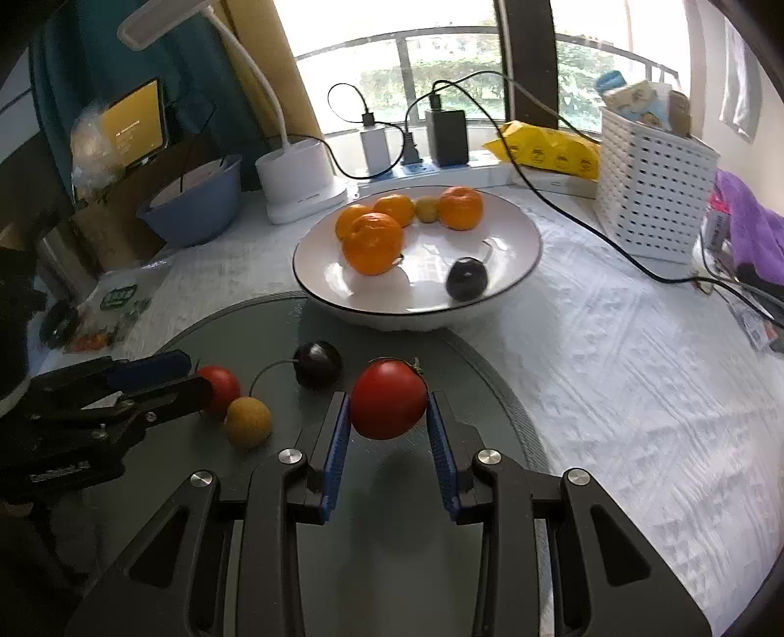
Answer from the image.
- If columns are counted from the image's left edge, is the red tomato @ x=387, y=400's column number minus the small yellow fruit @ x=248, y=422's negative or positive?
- Positive
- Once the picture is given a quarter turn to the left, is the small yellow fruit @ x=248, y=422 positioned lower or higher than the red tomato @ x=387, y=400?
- Lower
